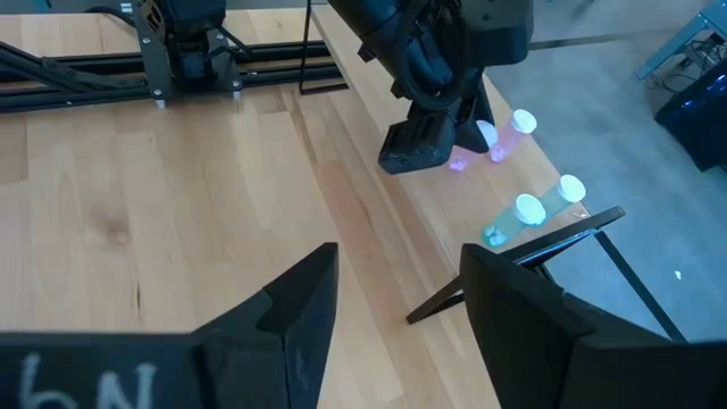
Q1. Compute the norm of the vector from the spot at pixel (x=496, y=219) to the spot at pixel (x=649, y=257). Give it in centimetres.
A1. 195.9 centimetres.

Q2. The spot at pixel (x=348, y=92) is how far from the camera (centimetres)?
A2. 63.1 centimetres.

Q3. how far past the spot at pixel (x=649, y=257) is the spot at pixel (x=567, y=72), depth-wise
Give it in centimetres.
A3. 65.9 centimetres.

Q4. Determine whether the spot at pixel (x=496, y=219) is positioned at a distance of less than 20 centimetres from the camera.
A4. No.

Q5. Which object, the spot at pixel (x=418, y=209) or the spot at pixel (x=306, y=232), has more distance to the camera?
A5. The spot at pixel (x=306, y=232).

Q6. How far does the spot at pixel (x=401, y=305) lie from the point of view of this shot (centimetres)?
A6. 46.3 centimetres.

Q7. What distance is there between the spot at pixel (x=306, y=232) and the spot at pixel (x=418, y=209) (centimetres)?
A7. 17.5 centimetres.

